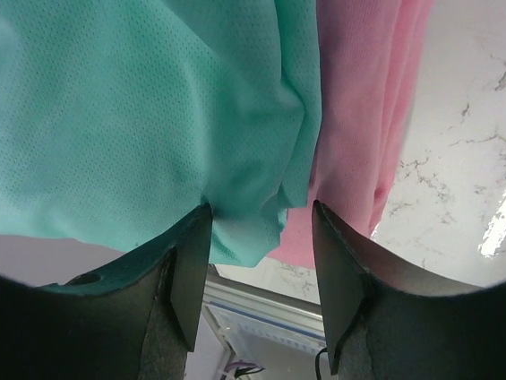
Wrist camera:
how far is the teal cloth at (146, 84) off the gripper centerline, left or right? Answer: Left by 35 mm.
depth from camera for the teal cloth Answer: 110 mm.
